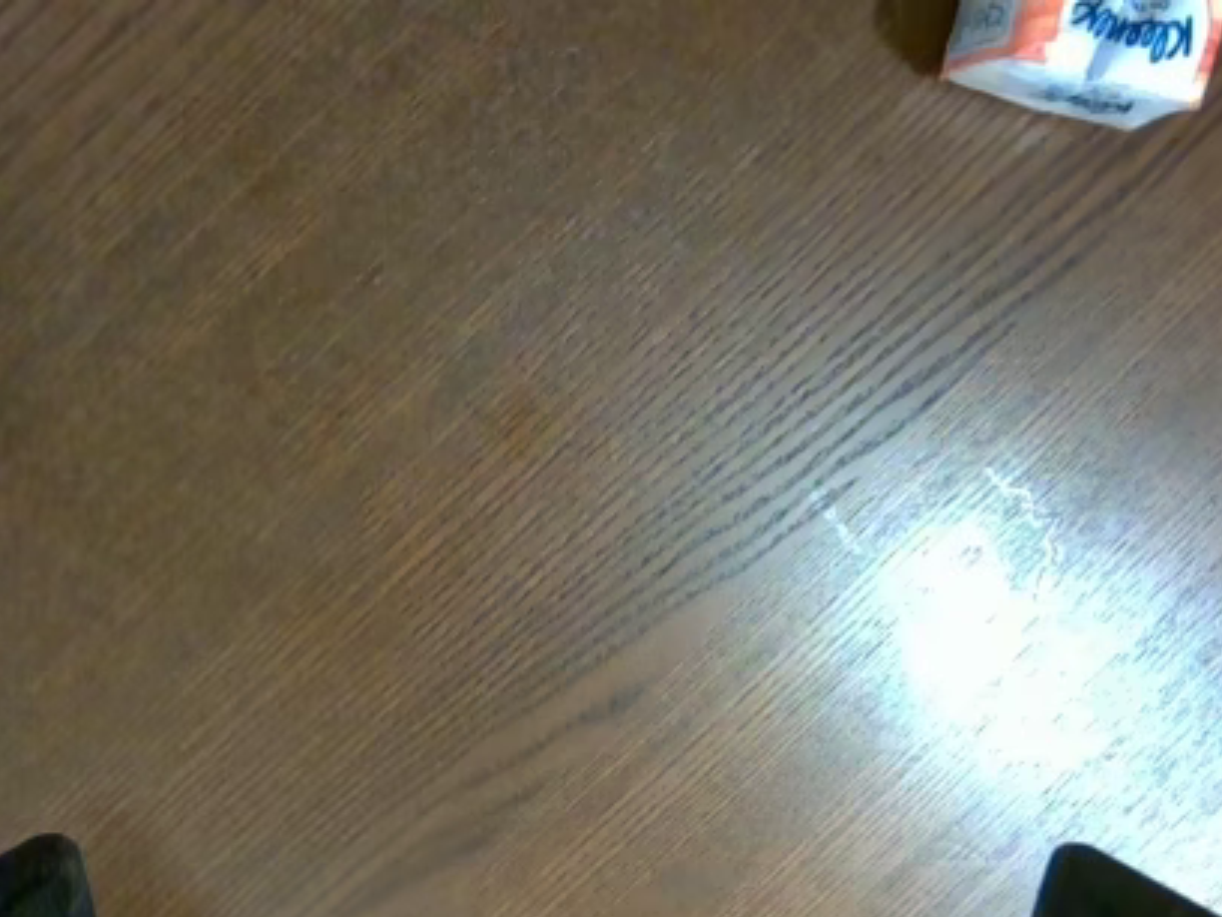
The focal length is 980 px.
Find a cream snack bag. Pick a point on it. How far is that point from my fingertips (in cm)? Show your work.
Where the fingertips would meet: pixel (555, 893), depth ~ 9.5 cm
Cream snack bag: pixel (1100, 61), depth ~ 20.4 cm
Ahead = object depth - fingertip depth = 20.4 - 9.5 = 10.9 cm
Right of the fingertips ~ 11.5 cm
Down from the fingertips ~ -13.5 cm
Distance = sqrt(ahead**2 + right**2 + down**2) = sqrt(10.9**2 + 11.5**2 + (-13.5)**2) = 20.8 cm
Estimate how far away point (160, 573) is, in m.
0.22
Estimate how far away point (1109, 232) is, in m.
0.25
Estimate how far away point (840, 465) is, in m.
0.25
